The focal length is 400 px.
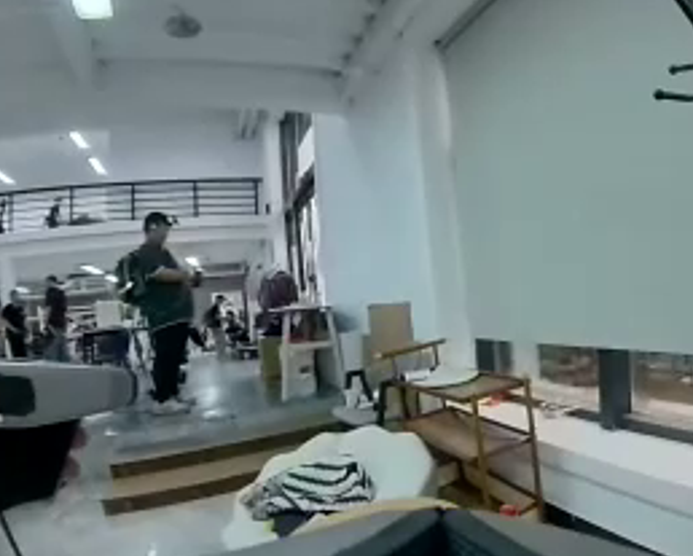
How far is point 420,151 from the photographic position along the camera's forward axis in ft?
7.232

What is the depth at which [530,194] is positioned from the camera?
1.652m

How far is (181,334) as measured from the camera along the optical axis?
10.964ft

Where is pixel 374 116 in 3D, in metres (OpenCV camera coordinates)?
(0.167, -1.118, 2.749)

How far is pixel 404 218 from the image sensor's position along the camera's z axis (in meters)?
2.439

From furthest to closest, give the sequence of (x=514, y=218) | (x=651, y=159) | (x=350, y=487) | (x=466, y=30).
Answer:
(x=466, y=30)
(x=514, y=218)
(x=350, y=487)
(x=651, y=159)

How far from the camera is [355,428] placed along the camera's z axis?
1.933 m

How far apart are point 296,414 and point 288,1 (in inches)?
105.68

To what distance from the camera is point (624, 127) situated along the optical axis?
45.73 inches

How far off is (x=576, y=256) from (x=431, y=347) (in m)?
0.809

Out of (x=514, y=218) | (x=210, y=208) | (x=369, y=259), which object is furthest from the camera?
(x=210, y=208)

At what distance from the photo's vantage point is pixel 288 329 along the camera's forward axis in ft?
10.509

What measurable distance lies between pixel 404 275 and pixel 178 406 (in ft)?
7.349

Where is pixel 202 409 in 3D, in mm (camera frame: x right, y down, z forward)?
(-1215, 1063, 3298)

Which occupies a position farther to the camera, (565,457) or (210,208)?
(210,208)

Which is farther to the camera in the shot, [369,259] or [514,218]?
[369,259]

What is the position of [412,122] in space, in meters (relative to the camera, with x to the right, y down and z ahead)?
(0.354, -0.904, 2.262)

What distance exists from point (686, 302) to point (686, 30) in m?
0.891

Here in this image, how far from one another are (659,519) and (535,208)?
4.311 feet

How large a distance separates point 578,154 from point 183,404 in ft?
11.157

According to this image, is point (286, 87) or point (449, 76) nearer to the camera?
point (449, 76)

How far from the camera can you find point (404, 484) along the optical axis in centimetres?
132.6

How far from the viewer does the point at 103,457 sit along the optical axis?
2473mm
